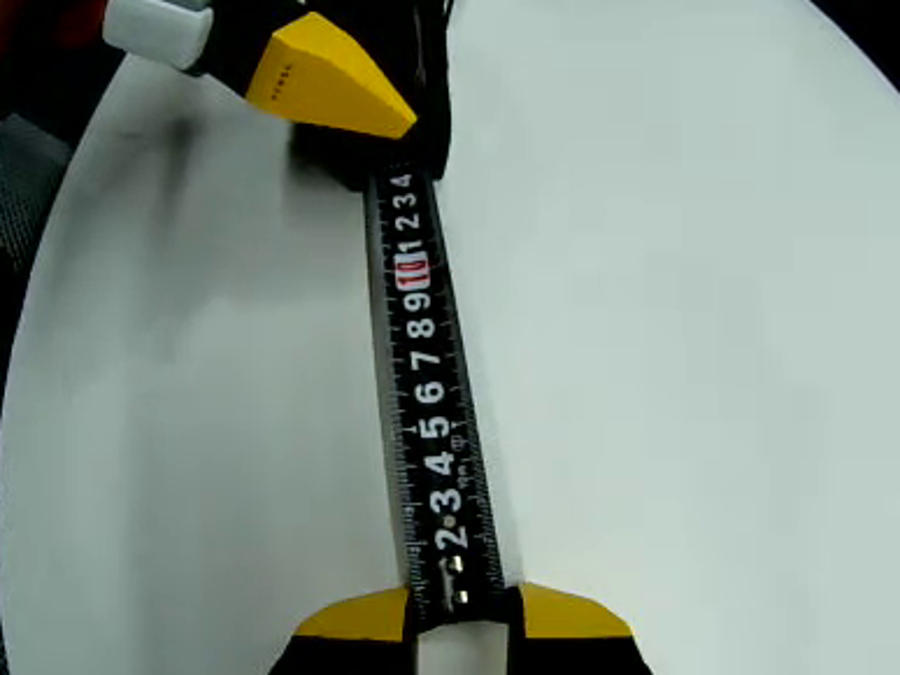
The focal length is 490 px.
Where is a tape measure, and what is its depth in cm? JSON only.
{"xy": [436, 455], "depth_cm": 11.9}
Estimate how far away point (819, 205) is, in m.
0.176
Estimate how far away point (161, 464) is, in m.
0.144
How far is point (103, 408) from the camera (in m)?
0.153
